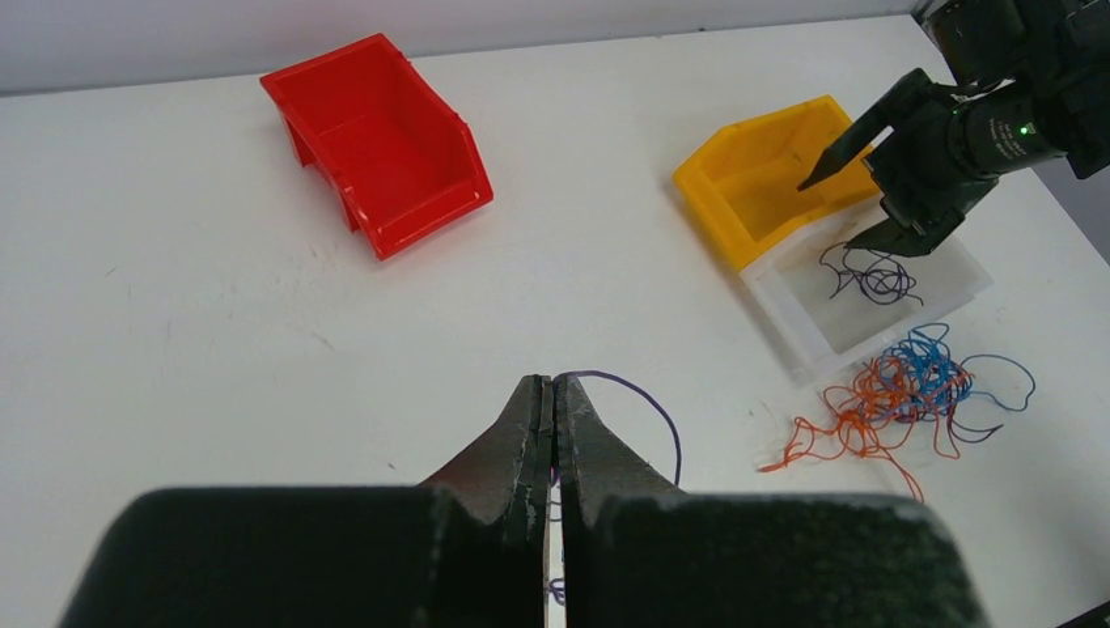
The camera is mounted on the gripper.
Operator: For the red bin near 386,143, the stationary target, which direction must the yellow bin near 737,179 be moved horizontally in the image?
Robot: left
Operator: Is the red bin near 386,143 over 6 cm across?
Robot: Yes.
